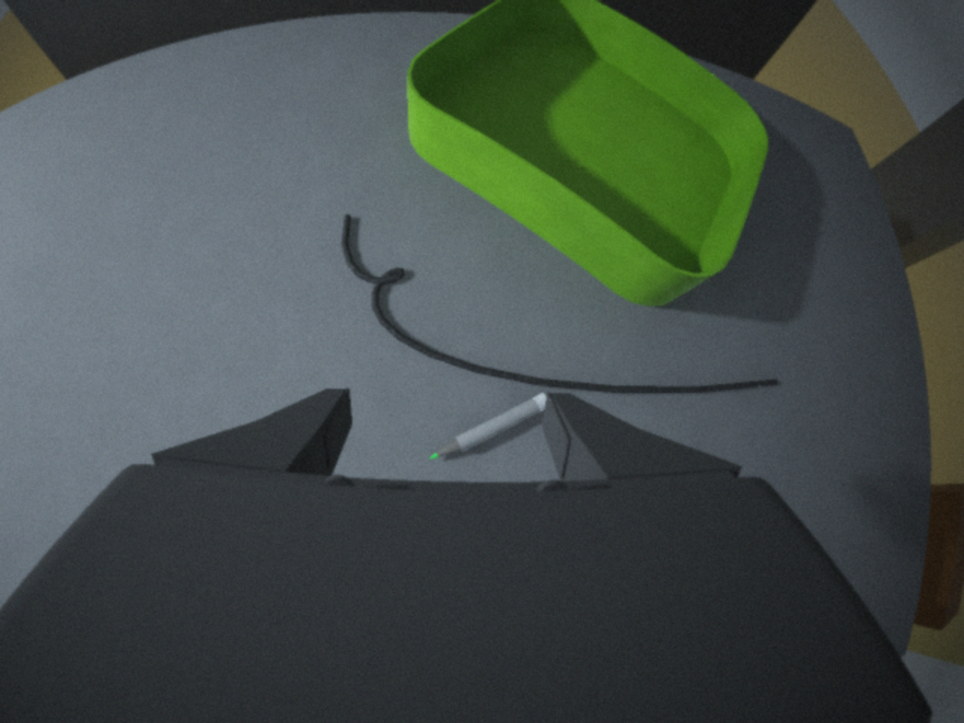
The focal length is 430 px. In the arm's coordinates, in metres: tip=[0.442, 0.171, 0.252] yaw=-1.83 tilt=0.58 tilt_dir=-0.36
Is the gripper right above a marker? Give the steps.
Marker: pixel (494, 427)
Spot straight below the gripper: (429, 431)
Error right in the image ≈ 0.048 m
Error up in the image ≈ 0.003 m
Image right, in the arm's axes = (cos(yaw), sin(yaw)) = (cos(-1.83), sin(-1.83)) = (-0.256, -0.967)
Image up, in the arm's axes = (-sin(yaw), cos(yaw)) = (0.967, -0.256)
Move = error right × image right + error up × image up = 0.048 × (-0.256, -0.967) + 0.003 × (0.967, -0.256) = (-0.009, -0.047) m
Target = tip + move = (0.442, 0.171) + (-0.009, -0.047) = (0.433, 0.124) m
Distance to move = √((-0.009)² + (-0.047)²) = 0.048 m
Lined up (within 0.02 m)? 0.048 ≥ 0.02, so no
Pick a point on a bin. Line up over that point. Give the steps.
Bin: pixel (592, 139)
Spot straight below the gripper: (429, 431)
Error right in the image ≈ 0.160 m
Error up in the image ≈ 0.291 m
Image right, in the arm's axes = (cos(yaw), sin(yaw)) = (cos(-1.83), sin(-1.83)) = (-0.256, -0.967)
Image up, in the arm's axes = (-sin(yaw), cos(yaw)) = (0.967, -0.256)
Move = error right × image right + error up × image up = 0.160 × (-0.256, -0.967) + 0.291 × (0.967, -0.256) = (0.240, -0.229) m
Target = tip + move = (0.442, 0.171) + (0.240, -0.229) = (0.682, -0.058) m
Distance to move = √(0.240² + (-0.229)²) = 0.332 m
Lined up to begin with (within 0.02 m)? 0.332 ≥ 0.02, so no
